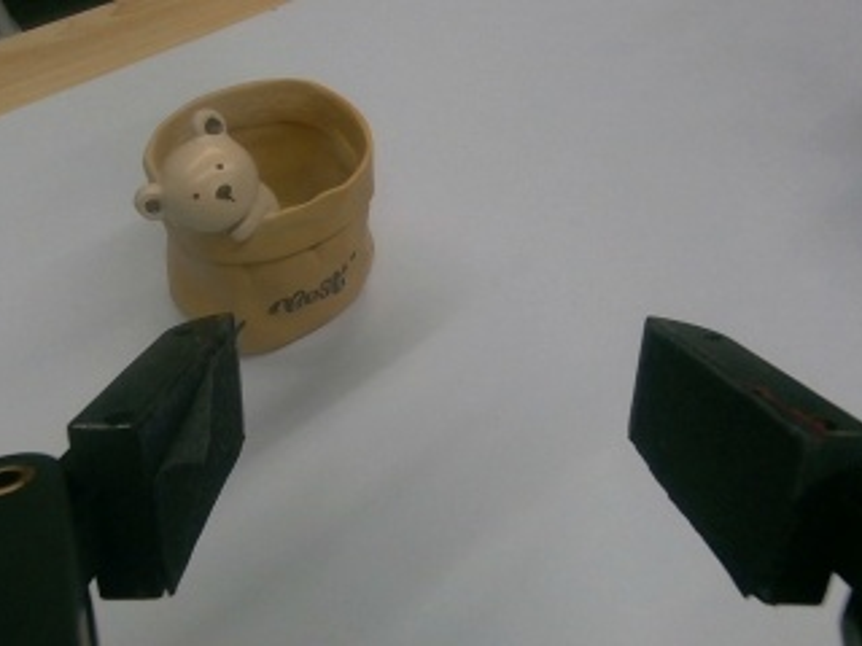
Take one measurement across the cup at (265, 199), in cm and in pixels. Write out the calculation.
Physical size ≈ 9.9 cm
Edge pixels: (220, 88), (318, 328)
Size in the image = √((318 - 220)² + (328 - 88)²) = 259 px
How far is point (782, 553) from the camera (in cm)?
7.0
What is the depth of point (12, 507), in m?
0.061
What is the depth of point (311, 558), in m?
0.204
